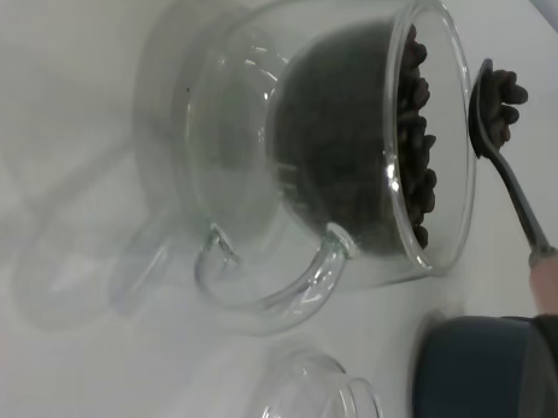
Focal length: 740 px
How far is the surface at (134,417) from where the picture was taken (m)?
It's roughly 0.233m from the lens.
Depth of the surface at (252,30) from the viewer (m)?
I'd say 0.283m.
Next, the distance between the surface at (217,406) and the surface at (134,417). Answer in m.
That's roughly 0.044m.
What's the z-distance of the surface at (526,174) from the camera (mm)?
Roughly 728mm.
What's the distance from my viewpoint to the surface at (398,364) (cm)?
It's roughly 41.7cm from the lens.
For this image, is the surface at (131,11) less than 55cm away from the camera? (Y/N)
Y.
